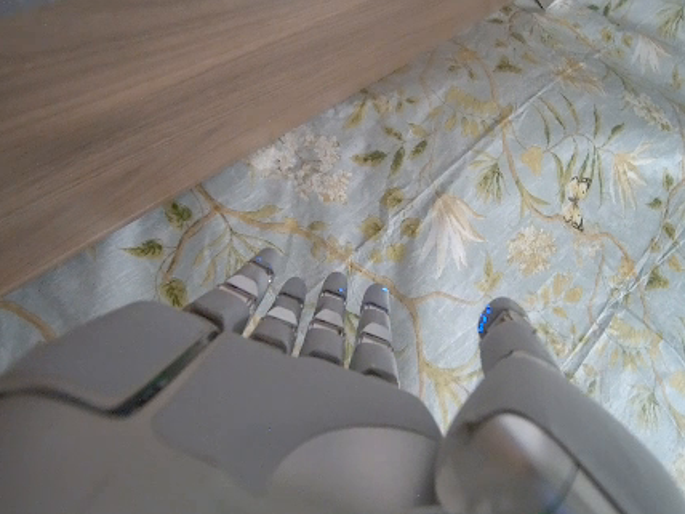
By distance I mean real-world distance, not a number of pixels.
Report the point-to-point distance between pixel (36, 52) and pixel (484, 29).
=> 65.5 cm
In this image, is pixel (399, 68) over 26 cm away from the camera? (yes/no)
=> Yes
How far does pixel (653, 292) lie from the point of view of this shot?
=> 59.3 cm
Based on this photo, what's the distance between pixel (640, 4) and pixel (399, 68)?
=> 66.7 cm
